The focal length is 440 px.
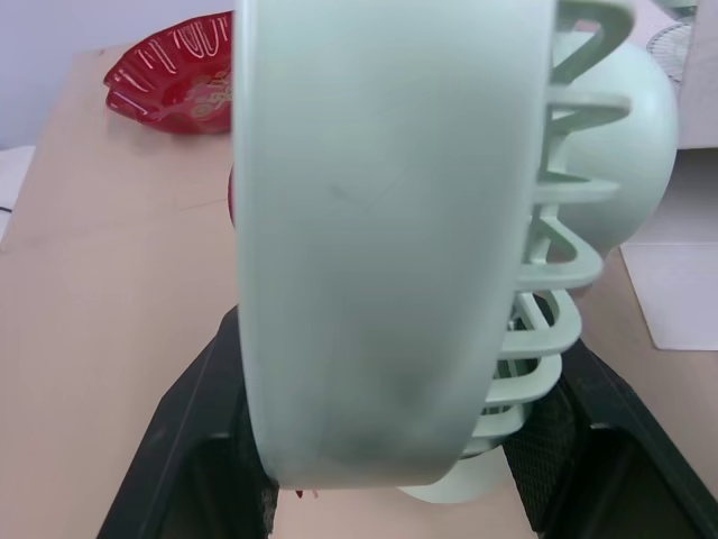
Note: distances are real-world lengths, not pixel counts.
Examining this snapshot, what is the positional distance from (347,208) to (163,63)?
1.805 feet

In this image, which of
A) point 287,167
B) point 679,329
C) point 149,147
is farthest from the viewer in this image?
point 149,147

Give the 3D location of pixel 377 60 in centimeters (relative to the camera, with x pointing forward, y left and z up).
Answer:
(5.3, -0.2, 2.5)

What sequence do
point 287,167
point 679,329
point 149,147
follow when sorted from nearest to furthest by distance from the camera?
point 287,167, point 679,329, point 149,147

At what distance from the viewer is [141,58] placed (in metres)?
0.487

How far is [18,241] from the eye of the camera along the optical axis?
37.3 centimetres

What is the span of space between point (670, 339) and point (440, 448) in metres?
0.265

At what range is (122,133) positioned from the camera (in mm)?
461

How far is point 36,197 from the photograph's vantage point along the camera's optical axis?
0.409m

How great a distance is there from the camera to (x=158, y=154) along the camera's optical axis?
432mm

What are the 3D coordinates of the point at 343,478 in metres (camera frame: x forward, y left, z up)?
(0.065, 0.002, -0.031)

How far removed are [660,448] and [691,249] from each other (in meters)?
0.306

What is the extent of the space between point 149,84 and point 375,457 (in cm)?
53.6

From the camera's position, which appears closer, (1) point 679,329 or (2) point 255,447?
(2) point 255,447

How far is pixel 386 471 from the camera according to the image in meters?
0.064

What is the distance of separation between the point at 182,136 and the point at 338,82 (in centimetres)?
44.6

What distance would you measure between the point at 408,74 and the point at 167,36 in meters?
0.570

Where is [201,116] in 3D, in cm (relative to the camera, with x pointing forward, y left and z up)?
(41.2, 14.8, 14.1)

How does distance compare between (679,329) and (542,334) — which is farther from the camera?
(679,329)

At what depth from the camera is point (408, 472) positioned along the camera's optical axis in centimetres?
6.4

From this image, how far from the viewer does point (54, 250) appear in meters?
0.362

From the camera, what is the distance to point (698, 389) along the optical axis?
24.0 centimetres

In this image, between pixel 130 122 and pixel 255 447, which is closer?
pixel 255 447
